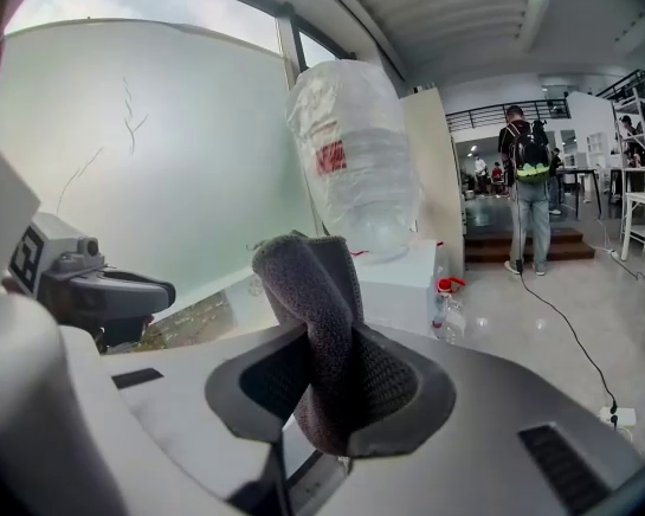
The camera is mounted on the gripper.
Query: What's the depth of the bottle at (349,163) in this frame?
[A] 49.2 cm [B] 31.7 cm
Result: B
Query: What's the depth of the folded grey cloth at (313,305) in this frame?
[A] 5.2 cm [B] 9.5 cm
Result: B
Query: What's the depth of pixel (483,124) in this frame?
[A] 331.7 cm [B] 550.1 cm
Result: A
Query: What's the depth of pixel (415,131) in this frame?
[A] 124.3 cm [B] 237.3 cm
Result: A
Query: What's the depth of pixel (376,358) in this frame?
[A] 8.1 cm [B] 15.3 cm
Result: A
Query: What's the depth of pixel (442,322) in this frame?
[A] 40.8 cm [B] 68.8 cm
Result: A
